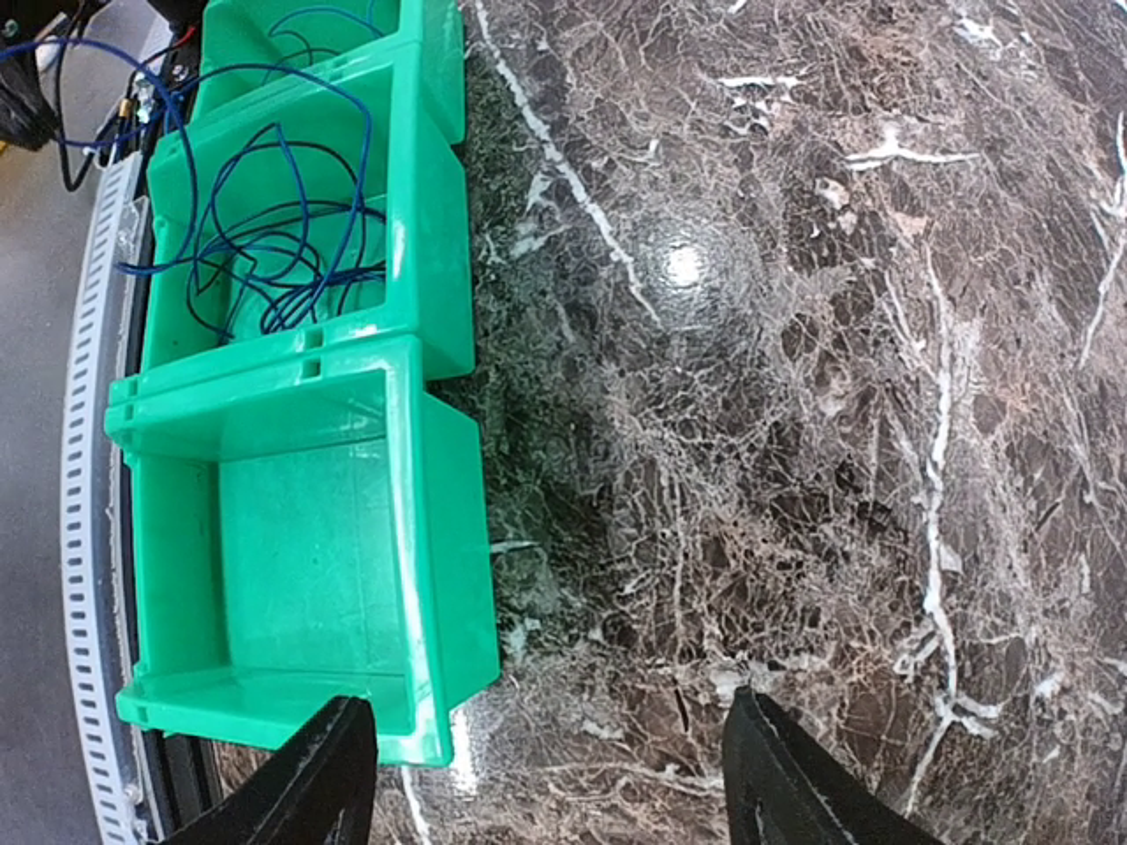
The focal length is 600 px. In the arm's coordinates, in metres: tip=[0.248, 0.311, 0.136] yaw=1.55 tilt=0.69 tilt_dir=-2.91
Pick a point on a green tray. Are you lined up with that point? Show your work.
Green tray: at (310, 544)
Spot straight below the gripper: (618, 638)
Error right in the picture: about -0.132 m
Error up in the picture: about 0.032 m
Picture right, in the arm's axes = (cos(yaw), sin(yaw)) = (cos(1.55), sin(1.55)) = (0.021, 1.000)
Picture up, in the arm's axes = (-sin(yaw), cos(yaw)) = (-1.000, 0.021)
Move = error right * picture right + error up * picture up = -0.132 * (0.021, 1.000) + 0.032 * (-1.000, 0.021) = (-0.035, -0.131) m
Target = tip + move = (0.248, 0.311) + (-0.035, -0.131) = (0.213, 0.180) m
Distance to move = sqrt((-0.035)^2 + (-0.131)^2) = 0.136 m
Lined up (within 0.02 m)? 0.136 >= 0.02, so no
